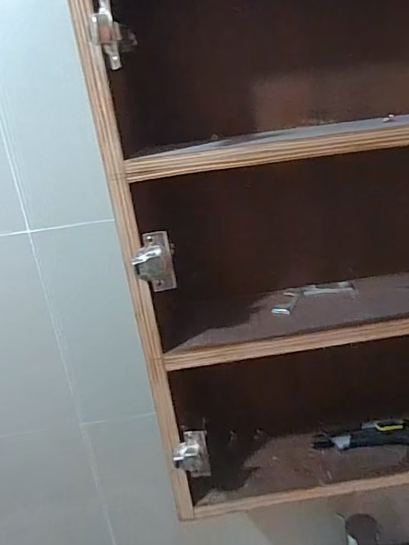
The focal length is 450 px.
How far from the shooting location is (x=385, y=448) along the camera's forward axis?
0.596 metres

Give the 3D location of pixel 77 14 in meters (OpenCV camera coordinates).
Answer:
(-0.107, -0.229, 0.381)

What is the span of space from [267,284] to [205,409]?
19.2cm

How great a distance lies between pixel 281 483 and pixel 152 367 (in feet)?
0.774

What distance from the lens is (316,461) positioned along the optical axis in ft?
1.974

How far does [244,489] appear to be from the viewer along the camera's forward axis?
0.590 meters

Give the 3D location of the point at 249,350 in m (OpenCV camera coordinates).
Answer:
(0.057, 0.082, 0.517)

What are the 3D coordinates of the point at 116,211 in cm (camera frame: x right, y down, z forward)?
(-8.1, -6.5, 44.5)

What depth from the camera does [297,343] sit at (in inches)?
20.19

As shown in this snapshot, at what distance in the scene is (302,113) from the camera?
530mm

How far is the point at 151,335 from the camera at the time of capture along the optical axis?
1.634 ft

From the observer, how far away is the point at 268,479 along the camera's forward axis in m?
0.595

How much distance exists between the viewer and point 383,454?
1.946ft

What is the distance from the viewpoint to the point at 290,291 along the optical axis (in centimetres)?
58.9
